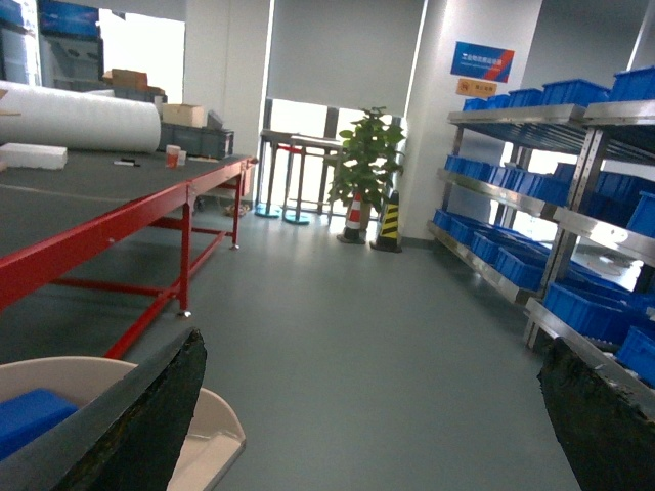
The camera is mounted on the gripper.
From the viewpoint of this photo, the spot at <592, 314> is 2059 mm away.
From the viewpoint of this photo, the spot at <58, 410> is 276 mm away.
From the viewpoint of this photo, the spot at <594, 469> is 80 mm away.
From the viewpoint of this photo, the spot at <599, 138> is 2223 mm away.
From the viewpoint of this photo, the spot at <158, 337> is 2197 mm away.
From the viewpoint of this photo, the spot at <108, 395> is 73 mm away.
